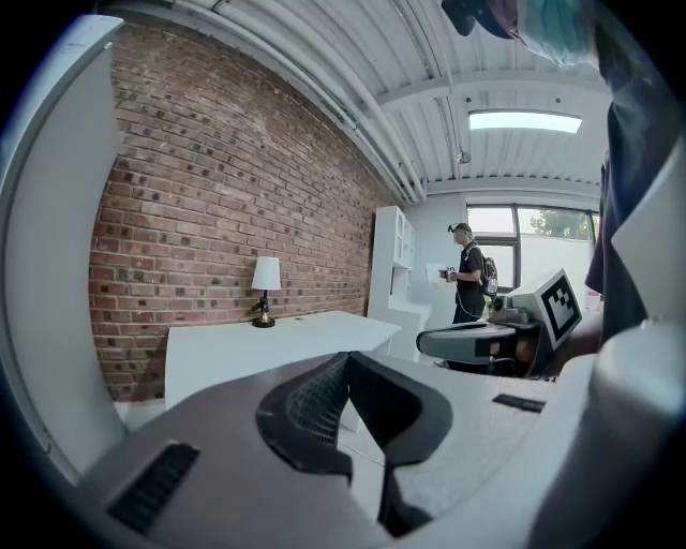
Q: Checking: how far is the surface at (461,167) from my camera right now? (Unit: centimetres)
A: About 202.7 centimetres
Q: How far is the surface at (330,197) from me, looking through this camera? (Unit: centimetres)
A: About 136.7 centimetres
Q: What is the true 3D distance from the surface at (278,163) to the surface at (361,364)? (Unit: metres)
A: About 1.240 metres
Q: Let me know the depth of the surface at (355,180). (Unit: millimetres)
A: About 1653 millimetres
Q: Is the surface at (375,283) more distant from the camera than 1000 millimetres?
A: Yes
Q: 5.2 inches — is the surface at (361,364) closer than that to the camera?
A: Yes
